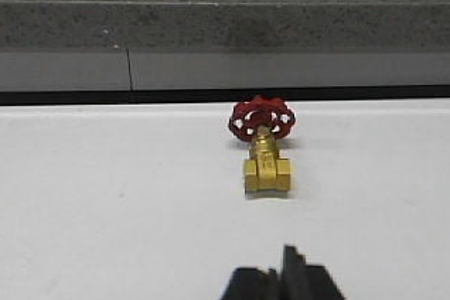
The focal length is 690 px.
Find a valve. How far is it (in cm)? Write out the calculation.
Pixel: (262, 120)
Edge pixels: (261, 98), (261, 190)
Size in pixels = 190 − 98 = 92 px
Real size ≈ 7.1 cm
Distance from the camera = focal length × real size ÷ size in pixels = 690 × 7.1 ÷ 92 = 53.2 cm
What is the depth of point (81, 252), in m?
0.460
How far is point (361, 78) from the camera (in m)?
0.611
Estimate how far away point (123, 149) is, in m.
0.547
